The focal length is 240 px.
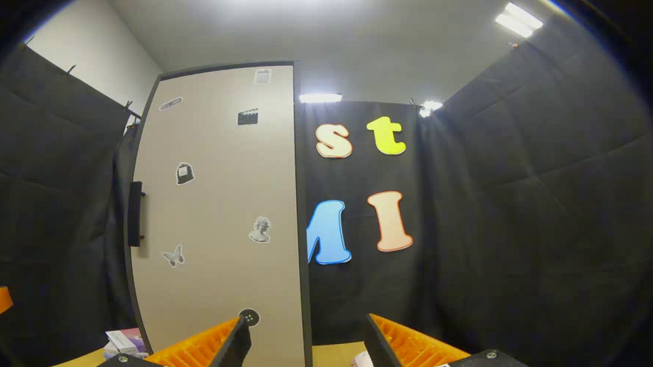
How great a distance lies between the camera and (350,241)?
1.128 m

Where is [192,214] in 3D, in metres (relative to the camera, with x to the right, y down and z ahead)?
(-0.260, 0.063, 0.403)

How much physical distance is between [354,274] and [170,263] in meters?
0.888

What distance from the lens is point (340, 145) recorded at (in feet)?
4.410

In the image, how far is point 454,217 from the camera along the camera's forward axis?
87.1 centimetres

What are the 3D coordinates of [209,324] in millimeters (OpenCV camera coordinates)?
(-233, 316, 354)

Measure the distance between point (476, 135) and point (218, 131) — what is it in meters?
0.932

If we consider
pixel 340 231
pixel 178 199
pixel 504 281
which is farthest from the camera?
pixel 340 231

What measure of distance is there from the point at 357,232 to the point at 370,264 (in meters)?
0.191

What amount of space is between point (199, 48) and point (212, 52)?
0.637ft

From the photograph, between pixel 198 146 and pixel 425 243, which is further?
pixel 425 243

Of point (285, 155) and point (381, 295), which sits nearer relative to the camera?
point (285, 155)

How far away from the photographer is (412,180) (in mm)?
1244

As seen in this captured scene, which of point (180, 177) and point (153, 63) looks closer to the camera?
point (180, 177)

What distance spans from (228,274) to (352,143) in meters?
1.118

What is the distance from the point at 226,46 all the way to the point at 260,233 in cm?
289.5

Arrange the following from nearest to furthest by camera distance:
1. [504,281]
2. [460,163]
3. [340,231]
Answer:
[504,281]
[460,163]
[340,231]

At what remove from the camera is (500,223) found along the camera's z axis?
0.649 meters

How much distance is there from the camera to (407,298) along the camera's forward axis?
3.271 feet

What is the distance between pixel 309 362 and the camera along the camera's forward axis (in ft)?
1.164

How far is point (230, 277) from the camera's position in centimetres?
38.4

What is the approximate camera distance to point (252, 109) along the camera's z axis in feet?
1.577

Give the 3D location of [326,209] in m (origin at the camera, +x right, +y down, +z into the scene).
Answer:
(0.003, 0.142, 1.161)
